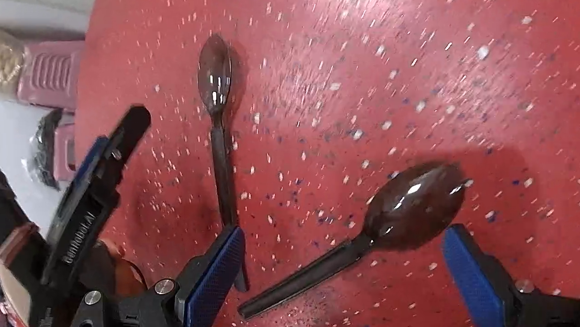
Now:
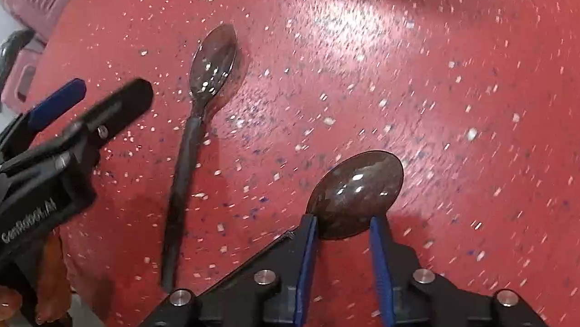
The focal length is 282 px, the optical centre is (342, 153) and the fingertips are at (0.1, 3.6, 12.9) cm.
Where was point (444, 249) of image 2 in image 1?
[486, 184]
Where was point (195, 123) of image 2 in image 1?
[219, 134]
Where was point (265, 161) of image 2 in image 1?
[289, 145]
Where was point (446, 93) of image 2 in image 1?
[441, 18]
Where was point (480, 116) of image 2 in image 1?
[486, 30]
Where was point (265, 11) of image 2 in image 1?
[244, 7]
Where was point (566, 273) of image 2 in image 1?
out of view
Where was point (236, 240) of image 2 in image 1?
[286, 227]
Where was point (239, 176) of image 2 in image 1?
[271, 167]
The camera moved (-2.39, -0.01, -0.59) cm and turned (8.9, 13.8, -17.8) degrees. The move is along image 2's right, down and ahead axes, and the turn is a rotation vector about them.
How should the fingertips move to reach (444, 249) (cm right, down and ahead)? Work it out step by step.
In image 1: (486, 184)
Lens distortion: large, but it has little effect on this depth
Without the rotation = (486, 184) rotated by (-8.9, -13.8, 17.8) degrees = (391, 256)
Parallax in x = 391 - 444 = -53 px
Pixels from centre = 391 - 342 = 49 px
Depth = (focal length * move right - pixels from centre * move ahead) / parallax = (282 * (-2.39) - 49 * (-0.59)) / (-53) = (-673.98 - (-28.91)) / (-53) = -645.07 / (-53) = 12.2 cm
Right of the camera ≈ 4.9 cm
Down from the camera ≈ 4.5 cm
Offset = (right, down, depth) - fingertips = (4.9, 4.5, 12.2) - (0.1, 3.6, 12.9) = (4.8, 0.9, -0.7) cm
Between the fingers? maybe
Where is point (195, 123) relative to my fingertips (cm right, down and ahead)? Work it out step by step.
In image 1: (219, 134)
Lens distortion: too large to triangulate
Depth ≈ 15.3 cm
Right of the camera ≈ -8.8 cm
Down from the camera ≈ -1.8 cm
Offset = (right, down, depth) - fingertips = (-8.8, -1.8, 15.3) - (0.1, 3.6, 12.9) = (-8.9, -5.4, 2.4) cm
Between the fingers? no
